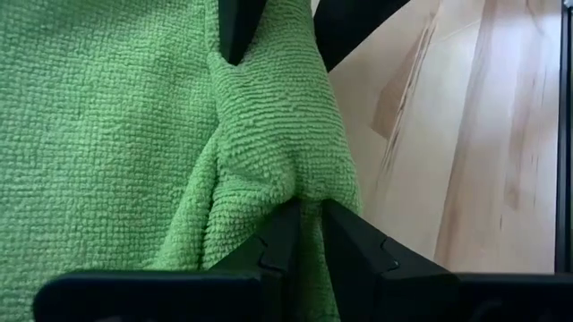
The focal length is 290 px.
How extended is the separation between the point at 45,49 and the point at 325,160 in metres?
0.097

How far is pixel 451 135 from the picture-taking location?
0.134 m

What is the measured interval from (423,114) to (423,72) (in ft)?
0.068

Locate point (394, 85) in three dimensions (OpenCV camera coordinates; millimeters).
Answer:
(46, -34, 126)

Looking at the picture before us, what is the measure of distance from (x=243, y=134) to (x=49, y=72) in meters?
0.066

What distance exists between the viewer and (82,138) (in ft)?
0.300

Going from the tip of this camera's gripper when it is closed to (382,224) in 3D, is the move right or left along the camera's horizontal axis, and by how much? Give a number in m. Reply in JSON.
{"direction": "right", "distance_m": 0.025}

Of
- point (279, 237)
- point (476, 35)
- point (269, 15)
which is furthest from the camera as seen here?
point (476, 35)

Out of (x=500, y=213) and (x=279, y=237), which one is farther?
(x=500, y=213)

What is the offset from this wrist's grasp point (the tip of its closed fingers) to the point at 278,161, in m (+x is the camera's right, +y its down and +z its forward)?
(-0.013, -0.020, -0.019)

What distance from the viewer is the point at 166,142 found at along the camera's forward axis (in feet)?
0.328

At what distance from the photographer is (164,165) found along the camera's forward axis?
0.323 ft

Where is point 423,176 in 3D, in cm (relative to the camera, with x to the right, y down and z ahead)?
(5.5, 0.5, 12.0)

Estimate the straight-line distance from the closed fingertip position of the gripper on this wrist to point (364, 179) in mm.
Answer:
23

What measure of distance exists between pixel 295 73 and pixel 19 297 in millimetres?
102

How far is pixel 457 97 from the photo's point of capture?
14.0 cm

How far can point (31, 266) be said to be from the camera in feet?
0.259

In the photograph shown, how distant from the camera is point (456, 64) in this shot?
0.145m

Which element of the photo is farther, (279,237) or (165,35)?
(165,35)

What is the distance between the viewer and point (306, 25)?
0.102 metres

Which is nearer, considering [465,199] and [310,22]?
[310,22]

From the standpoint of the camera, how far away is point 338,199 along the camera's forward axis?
9.6cm

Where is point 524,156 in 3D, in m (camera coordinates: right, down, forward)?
(0.124, -0.003, 0.152)

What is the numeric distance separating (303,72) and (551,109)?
167 mm

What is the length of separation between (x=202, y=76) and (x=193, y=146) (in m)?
0.029

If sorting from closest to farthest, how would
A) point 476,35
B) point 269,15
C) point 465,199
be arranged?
1. point 269,15
2. point 465,199
3. point 476,35

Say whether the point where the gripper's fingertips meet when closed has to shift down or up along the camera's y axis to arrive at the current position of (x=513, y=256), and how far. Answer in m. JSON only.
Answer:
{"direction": "down", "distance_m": 0.023}
